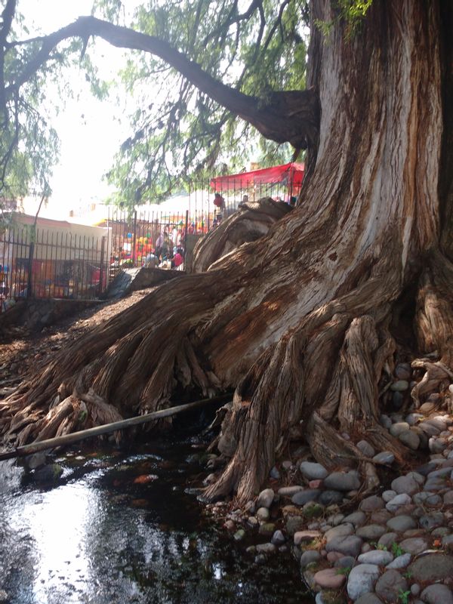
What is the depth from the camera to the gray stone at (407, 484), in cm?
373.0
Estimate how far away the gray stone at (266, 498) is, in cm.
405.1
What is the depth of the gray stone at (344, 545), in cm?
325.4
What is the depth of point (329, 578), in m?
3.016
